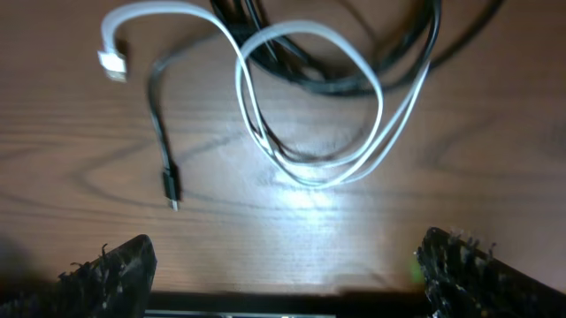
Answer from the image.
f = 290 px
**Camera-to-spot at (135, 74) range, in cm? No need to be exact.**
23

**In this picture, how far from the camera is the spot at (443, 20), in cm? No need to be exact.**
19

**Distance of the spot at (298, 116) from camera < 10 cm? Return a boolean.**
False

**Tell me how far into the scene the spot at (240, 129) sits, measured from the camera. Report lengths in cm. No need to be exact.**
24

